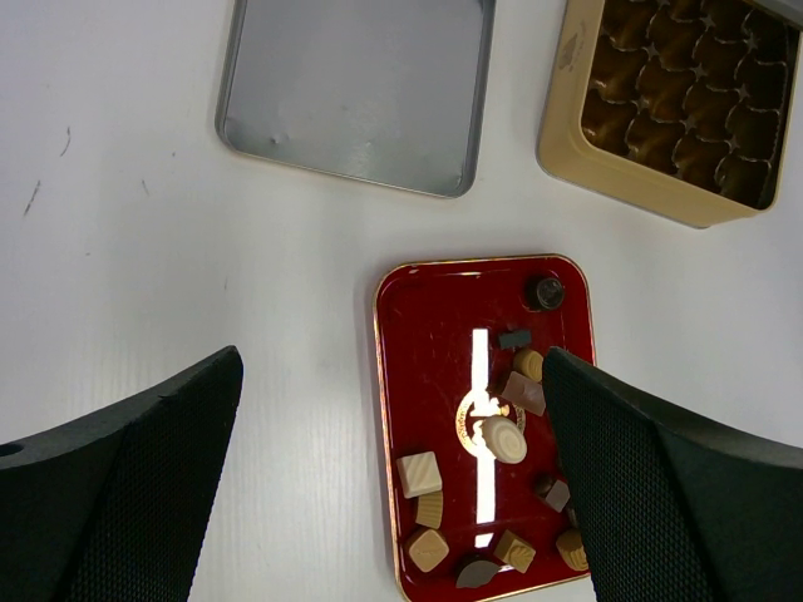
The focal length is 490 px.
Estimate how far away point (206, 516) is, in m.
0.12
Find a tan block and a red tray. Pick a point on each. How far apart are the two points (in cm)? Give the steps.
Tan block: pixel (515, 551), depth ~ 34.6 cm
Red tray: pixel (430, 306), depth ~ 35.8 cm
Difference across the image ~ 18.3 cm
Depth difference = 35.8 - 34.6 = 1.2 cm
Distance = sqrt(difference across the image**2 + depth difference**2) = sqrt(18.3**2 + 1.2**2) = 18.3 cm
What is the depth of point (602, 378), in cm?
11.8
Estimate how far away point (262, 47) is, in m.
0.34
